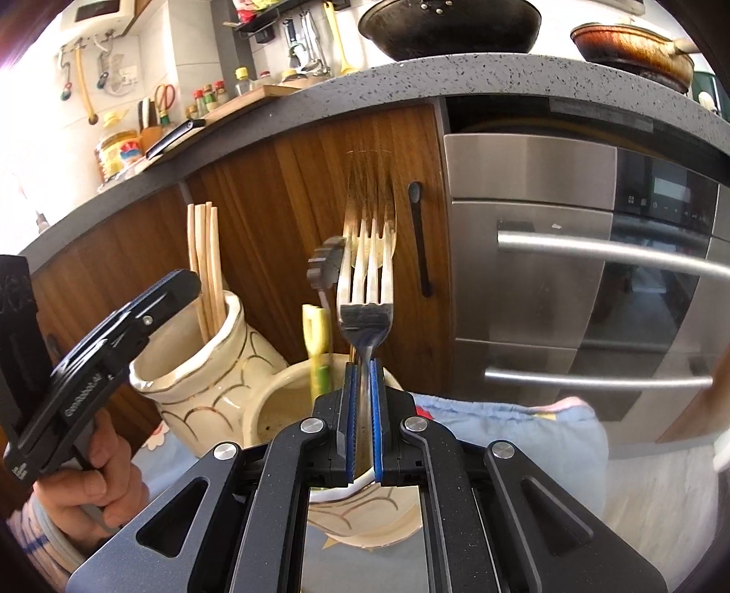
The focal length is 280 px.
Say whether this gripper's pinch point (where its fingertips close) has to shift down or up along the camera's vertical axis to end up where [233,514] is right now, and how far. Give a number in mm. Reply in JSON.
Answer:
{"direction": "down", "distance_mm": 18}

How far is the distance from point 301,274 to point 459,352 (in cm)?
28.7

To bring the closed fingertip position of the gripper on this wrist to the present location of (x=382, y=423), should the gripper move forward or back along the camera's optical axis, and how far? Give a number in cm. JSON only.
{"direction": "back", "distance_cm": 4.9}

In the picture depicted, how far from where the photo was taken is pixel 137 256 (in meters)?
0.371

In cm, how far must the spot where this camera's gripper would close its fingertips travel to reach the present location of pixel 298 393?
4.4

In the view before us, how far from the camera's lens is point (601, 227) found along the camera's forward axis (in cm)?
22.7

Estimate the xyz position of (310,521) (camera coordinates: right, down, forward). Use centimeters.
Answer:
(-2.6, 10.3, 10.0)

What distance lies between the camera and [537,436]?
177 millimetres

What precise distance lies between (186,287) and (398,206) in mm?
257

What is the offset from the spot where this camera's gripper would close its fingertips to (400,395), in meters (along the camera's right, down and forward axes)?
(0.012, -0.003, -0.032)

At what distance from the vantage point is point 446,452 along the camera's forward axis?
0.067m

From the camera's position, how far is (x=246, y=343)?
143mm

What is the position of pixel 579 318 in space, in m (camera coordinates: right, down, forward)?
(0.292, 0.022, 0.302)

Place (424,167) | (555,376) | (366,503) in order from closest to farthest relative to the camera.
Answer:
(366,503) < (424,167) < (555,376)

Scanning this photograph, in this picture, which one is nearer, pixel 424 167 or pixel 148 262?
pixel 424 167

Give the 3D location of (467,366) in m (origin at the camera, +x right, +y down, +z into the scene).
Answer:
(0.169, 0.107, 0.436)

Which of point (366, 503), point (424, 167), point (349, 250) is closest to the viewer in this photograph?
point (366, 503)

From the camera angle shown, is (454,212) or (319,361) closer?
(319,361)

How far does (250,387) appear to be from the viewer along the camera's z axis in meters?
0.133

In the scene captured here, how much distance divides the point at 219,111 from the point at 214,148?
9.2 cm

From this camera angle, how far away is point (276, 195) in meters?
0.379

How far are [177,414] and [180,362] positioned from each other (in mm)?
49

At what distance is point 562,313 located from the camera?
0.312 m

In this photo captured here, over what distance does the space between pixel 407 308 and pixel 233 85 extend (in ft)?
2.730

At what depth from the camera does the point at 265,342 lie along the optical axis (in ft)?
0.541

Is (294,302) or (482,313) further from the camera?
(294,302)

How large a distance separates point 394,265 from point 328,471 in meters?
0.331
